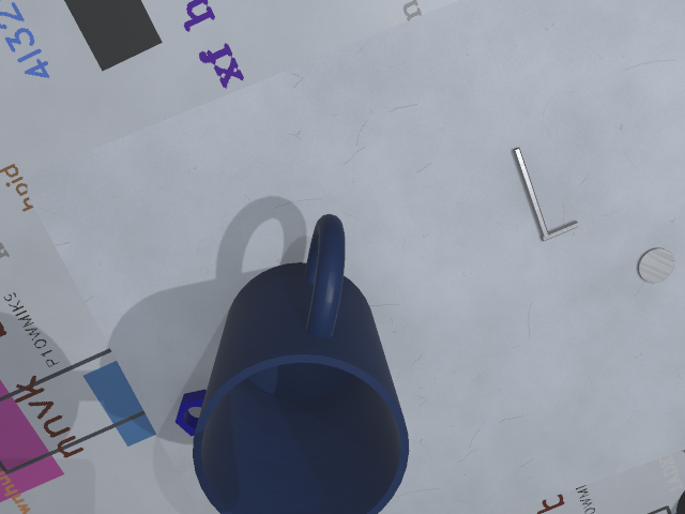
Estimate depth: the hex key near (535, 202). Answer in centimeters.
about 31.0 centimeters

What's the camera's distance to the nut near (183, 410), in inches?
about 12.6 inches

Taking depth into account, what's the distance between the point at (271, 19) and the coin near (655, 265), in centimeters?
about 22.2 centimeters

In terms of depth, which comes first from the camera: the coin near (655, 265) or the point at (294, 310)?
the point at (294, 310)

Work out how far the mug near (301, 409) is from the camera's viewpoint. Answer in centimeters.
about 32.1 centimeters

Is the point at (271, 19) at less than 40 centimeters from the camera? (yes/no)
yes

